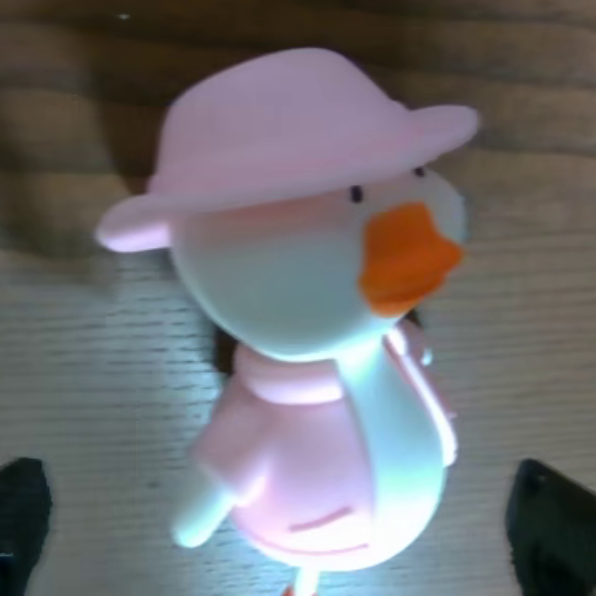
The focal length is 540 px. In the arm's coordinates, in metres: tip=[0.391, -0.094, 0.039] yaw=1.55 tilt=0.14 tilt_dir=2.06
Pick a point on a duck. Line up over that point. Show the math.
Duck: at (300, 209)
Where the gripper would land: (260, 463)
Offset right in the picture ≈ 0.005 m
Offset up in the picture ≈ 0.050 m
Picture right, in the arm's axes = (cos(yaw), sin(yaw)) = (cos(1.55), sin(1.55)) = (0.021, 1.000)
Picture up, in the arm's axes = (-sin(yaw), cos(yaw)) = (-1.000, 0.021)
Move = offset right * picture right + offset up * picture up = 0.005 * (0.021, 1.000) + 0.050 * (-1.000, 0.021) = (-0.050, 0.006) m
Target = tip + move = (0.391, -0.094) + (-0.050, 0.006) = (0.341, -0.088) m
Length of the move = sqrt((-0.050)^2 + 0.006^2) = 0.050 m
Lined up before the move (within 0.02 m)? 0.050 >= 0.02, so no
